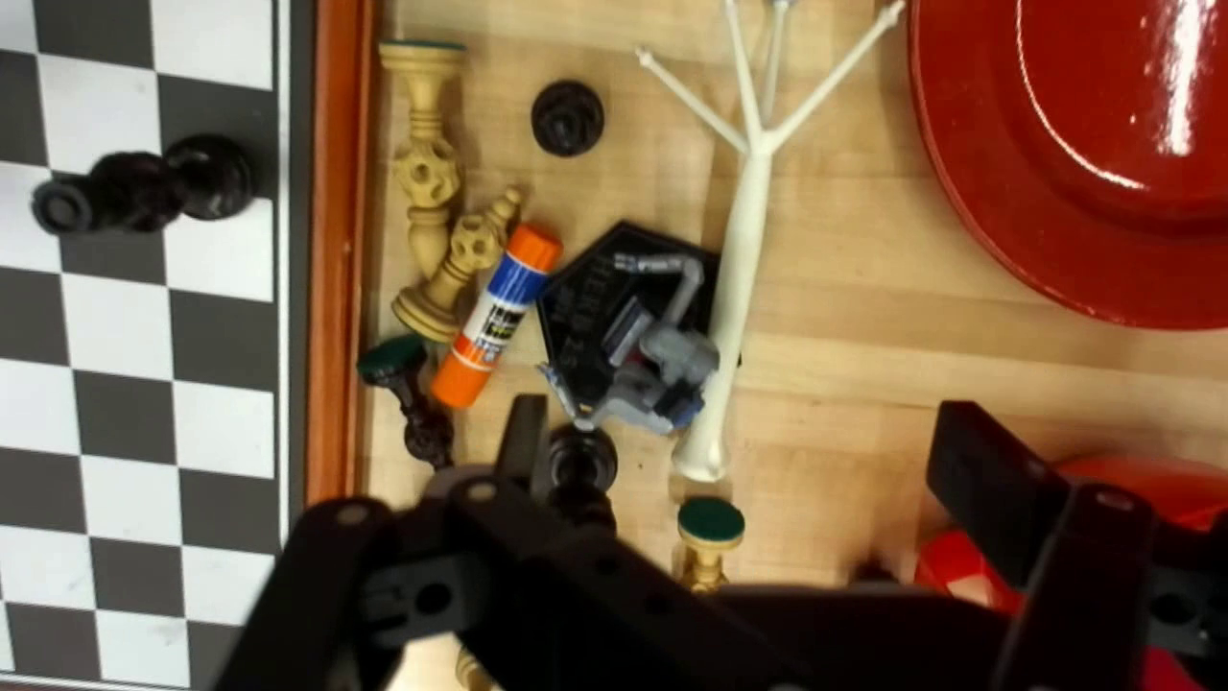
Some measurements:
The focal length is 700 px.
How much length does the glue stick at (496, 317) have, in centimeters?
about 8.2 cm

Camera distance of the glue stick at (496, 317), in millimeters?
about 276 mm

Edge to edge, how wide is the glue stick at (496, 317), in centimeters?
about 1.8 cm

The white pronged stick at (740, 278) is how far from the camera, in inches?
about 10.3 in

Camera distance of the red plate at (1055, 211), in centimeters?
about 27.5 cm

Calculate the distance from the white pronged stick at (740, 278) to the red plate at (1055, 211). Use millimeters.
about 129 mm

